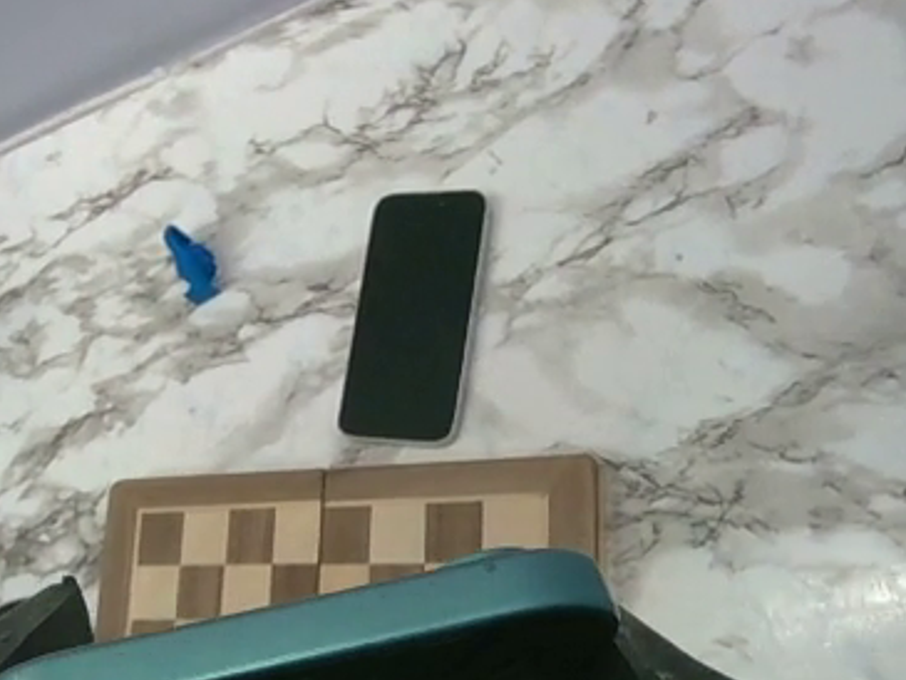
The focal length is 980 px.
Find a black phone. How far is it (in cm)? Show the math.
Position in the image: (418, 313)
Edges: (396, 440), (437, 191)
Size in the image = √((437 − 396)² + (440 − 191)²) = 252 px
Real size ≈ 14.6 cm
Distance from the camera = focal length × real size ÷ size in the image = 980 × 14.6 ÷ 252 = 56.8 cm
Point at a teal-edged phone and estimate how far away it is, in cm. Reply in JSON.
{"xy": [309, 666], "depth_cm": 10.4}
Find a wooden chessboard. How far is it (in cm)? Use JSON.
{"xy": [356, 529], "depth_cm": 50.9}
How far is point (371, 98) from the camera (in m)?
0.60
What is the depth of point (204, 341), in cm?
60.9
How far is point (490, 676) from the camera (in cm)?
11.9
